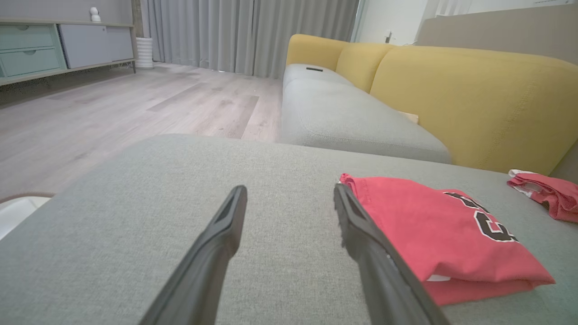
1. In terms of distance to the camera, which is greater: the spot at [517, 61] or the spot at [183, 61]?
spot at [183, 61]
2. In terms of distance to the camera, which is greater: the spot at [479, 190] or the spot at [266, 248]?
spot at [479, 190]
3. In terms of distance to the camera, which is greater: the spot at [295, 84] or the spot at [101, 202]?
spot at [295, 84]
4. Give the depth of the spot at [341, 192] relative to the camera. I need it in cm.
9.8
5. What's the spatial distance between the spot at [479, 190] and the spot at [341, 192] in cm?
45.9
